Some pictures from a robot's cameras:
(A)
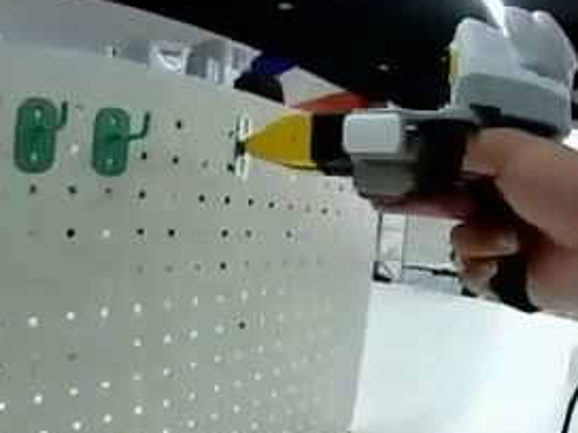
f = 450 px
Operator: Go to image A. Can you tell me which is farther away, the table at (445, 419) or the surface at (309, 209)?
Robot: The table at (445, 419)
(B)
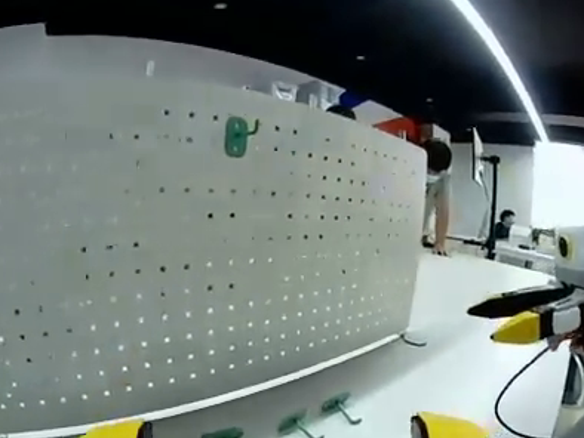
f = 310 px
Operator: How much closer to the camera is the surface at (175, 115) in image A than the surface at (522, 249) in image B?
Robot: 102.7 in
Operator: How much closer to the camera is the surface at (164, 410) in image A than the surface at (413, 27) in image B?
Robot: 86.0 in
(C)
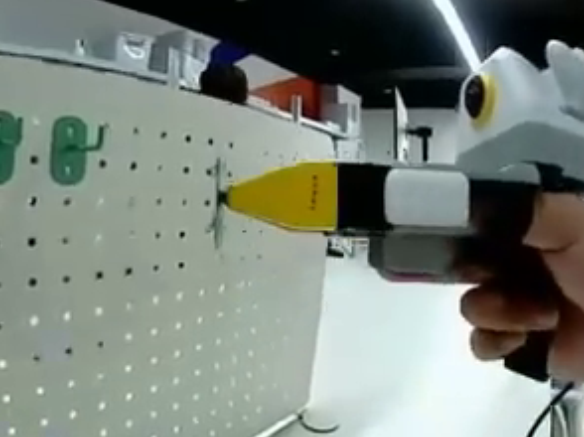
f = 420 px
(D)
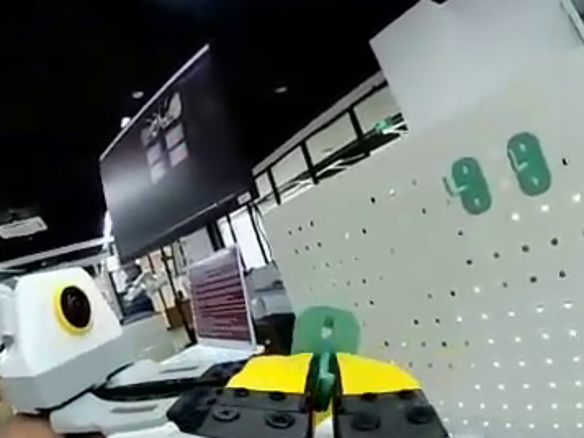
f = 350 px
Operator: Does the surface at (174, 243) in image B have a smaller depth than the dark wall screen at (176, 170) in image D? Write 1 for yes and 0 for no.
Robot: 1
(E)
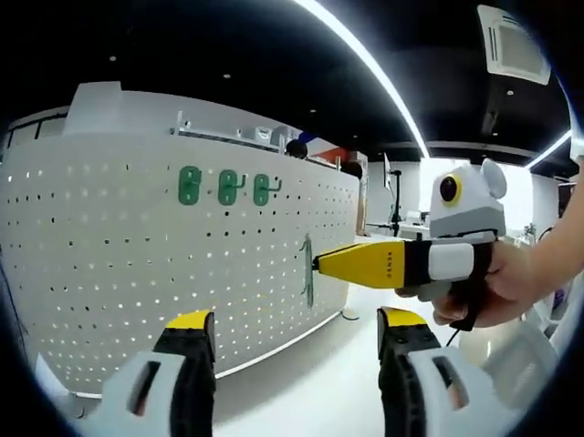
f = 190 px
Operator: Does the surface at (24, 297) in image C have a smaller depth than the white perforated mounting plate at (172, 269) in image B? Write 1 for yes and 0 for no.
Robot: 1
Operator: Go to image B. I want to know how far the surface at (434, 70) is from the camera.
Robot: 125.5 in
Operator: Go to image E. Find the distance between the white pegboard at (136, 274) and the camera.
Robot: 6.2 in
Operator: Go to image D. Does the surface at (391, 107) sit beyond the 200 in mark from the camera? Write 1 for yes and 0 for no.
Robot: 0
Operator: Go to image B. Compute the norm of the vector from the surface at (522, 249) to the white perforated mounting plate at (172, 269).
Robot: 151.1 in
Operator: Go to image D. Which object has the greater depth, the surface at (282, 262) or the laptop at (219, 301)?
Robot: The laptop at (219, 301)
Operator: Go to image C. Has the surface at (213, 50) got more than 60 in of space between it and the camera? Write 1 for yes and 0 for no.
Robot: 1
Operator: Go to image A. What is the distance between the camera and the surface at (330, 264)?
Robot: 18.3 in
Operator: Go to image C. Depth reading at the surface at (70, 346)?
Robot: 9.7 in
